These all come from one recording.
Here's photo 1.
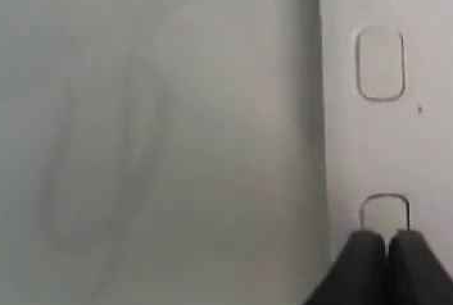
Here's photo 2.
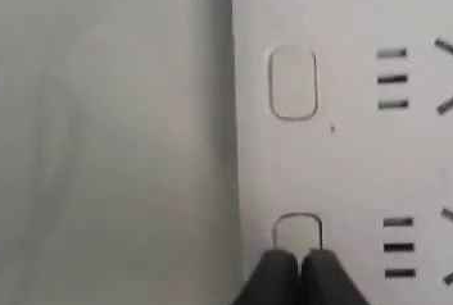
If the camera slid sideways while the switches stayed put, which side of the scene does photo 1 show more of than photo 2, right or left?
left
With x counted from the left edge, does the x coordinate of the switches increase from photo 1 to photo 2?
no
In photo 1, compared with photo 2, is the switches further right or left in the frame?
right
